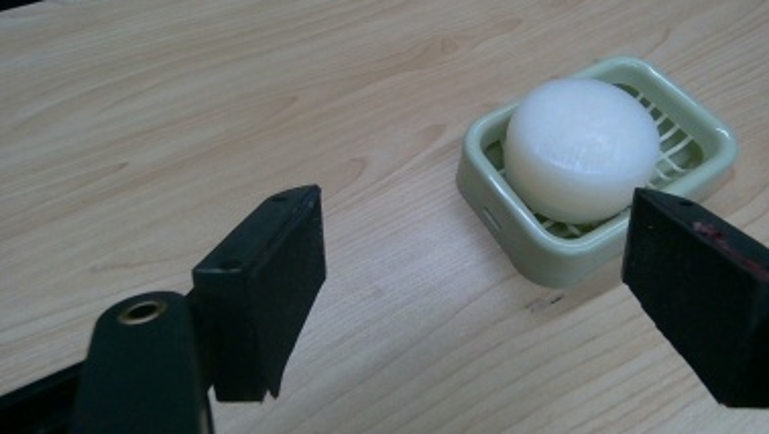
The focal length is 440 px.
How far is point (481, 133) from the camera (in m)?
0.214
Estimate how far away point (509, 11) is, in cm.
31.3
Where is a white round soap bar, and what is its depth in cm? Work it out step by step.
Position in the image: (582, 133)
Opposite edges: (505, 151), (658, 151)
Span in pixels = 658 - 505 = 153 px
Real span ≈ 6.4 cm
Depth = focal length × real span / span in pixels = 440 × 6.4 / 153 = 18.4 cm
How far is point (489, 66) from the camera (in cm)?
28.4
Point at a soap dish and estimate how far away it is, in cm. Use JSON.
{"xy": [556, 249], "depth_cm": 18.2}
